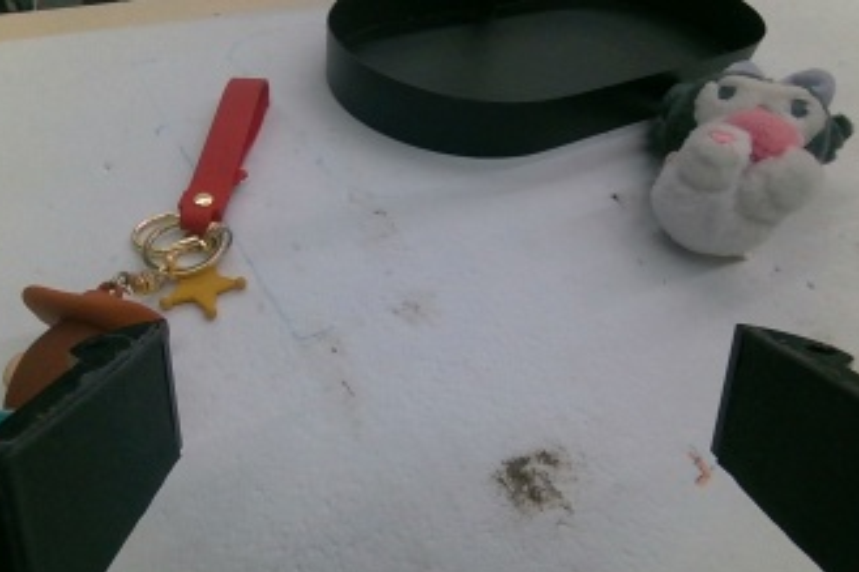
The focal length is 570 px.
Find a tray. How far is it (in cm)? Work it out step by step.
Location: (479, 77)
Endpoints: (327, 78), (690, 78)
Size in pixels = 690 - 327 = 363 px
Actual size ≈ 19.7 cm
Depth = focal length · actual size / size in pixels = 570 · 19.7 / 363 = 30.9 cm
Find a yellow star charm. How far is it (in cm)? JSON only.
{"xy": [199, 288], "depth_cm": 20.1}
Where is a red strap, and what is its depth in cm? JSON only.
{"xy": [241, 111], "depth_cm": 26.1}
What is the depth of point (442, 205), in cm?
24.8
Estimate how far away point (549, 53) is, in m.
0.357
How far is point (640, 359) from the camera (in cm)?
20.3
